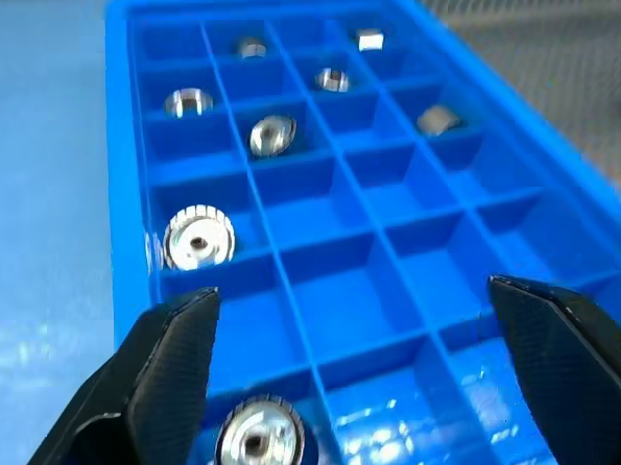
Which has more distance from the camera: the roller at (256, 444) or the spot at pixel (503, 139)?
spot at pixel (503, 139)
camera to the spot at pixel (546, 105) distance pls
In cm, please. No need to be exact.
33
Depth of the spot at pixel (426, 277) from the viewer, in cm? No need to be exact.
22
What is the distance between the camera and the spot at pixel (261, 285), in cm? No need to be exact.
21
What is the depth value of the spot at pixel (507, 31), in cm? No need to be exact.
40
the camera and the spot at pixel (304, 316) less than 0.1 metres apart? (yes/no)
no
